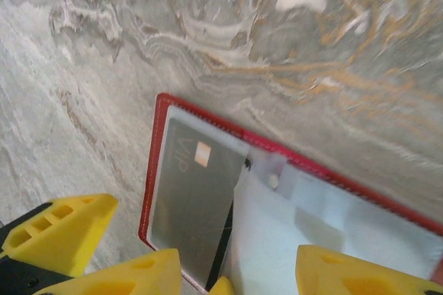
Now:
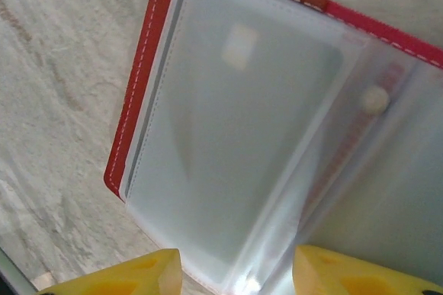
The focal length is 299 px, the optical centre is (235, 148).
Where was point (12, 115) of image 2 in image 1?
[81, 193]
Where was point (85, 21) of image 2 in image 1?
[134, 133]
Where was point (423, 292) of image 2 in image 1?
on the gripper
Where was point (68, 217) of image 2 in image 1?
hidden
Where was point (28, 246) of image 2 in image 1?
hidden
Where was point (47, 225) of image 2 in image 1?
hidden
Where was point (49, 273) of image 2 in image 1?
out of view
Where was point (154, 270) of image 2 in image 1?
on the gripper
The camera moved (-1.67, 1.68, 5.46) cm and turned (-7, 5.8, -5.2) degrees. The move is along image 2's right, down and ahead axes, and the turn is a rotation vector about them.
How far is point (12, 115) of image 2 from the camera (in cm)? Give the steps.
Same point in image 1: (81, 193)
Lens distortion: small
Corrected for the turn = (81, 193) rotated by (7, -5.8, 5.2) degrees = (40, 142)
Disparity in x = 40 − 12 = 28 px
Pixels from centre = 40 − 235 = -195 px
Depth = (focal length × move right − pixels from centre × move ahead) / disparity = (299 × (-1.67) − (-195) × 5.46) / 28 = (-499.33 − (-1064.7)) / 28 = 565.37 / 28 = 20.2 cm
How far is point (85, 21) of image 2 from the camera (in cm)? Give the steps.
Same point in image 1: (134, 133)
Lens distortion: small
Corrected for the turn = (134, 133) rotated by (7, -5.8, 5.2) degrees = (101, 83)
Disparity in y = 83 − 21 = 62 px
Pixels from centre = 83 − 148 = -65 px
Depth = (focal length × move down − pixels from centre × move ahead) / disparity = (299 × 1.68 − (-65) × 5.46) / 62 = (502.32 − (-354.9)) / 62 = 857.22 / 62 = 13.8 cm
